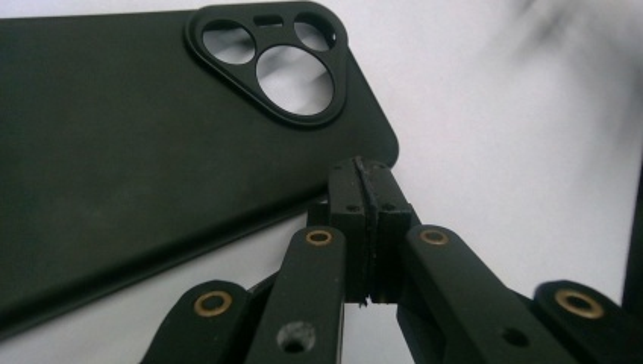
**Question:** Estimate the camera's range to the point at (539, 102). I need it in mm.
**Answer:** 203 mm.

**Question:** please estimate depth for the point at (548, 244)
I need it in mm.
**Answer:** 163 mm.

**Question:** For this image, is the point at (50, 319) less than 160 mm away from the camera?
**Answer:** Yes.

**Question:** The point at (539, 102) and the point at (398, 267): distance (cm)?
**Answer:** 18.4 cm.

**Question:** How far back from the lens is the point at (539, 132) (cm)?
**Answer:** 19.2 cm.

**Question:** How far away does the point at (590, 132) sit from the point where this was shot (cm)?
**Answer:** 21.8 cm.

